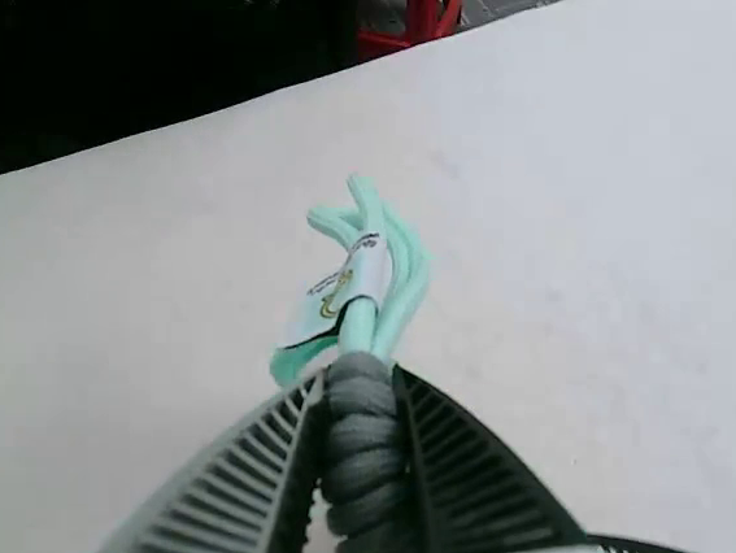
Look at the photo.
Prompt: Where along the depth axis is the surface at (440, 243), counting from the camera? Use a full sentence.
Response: In camera coordinates, the surface at (440, 243) has a depth of 44.9 cm.

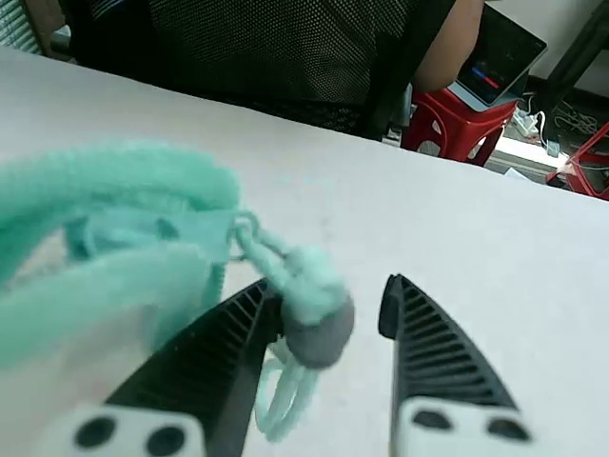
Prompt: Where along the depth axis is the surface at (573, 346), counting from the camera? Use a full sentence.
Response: In camera coordinates, the surface at (573, 346) has a depth of 33.2 cm.

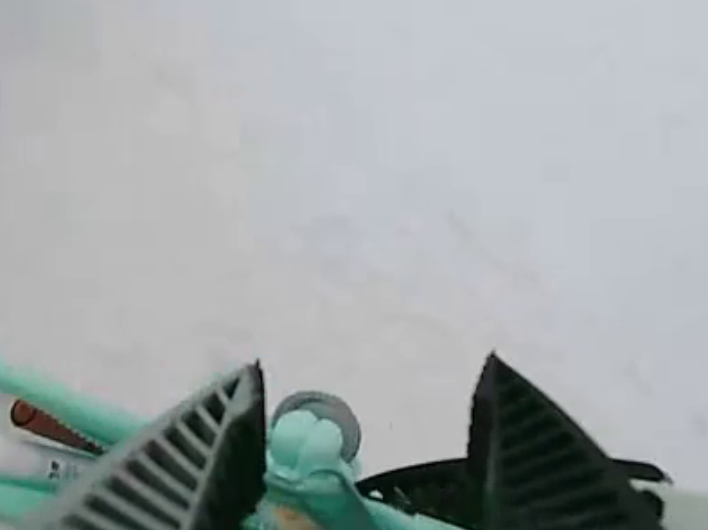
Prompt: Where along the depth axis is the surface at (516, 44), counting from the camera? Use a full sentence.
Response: In camera coordinates, the surface at (516, 44) has a depth of 51.6 cm.

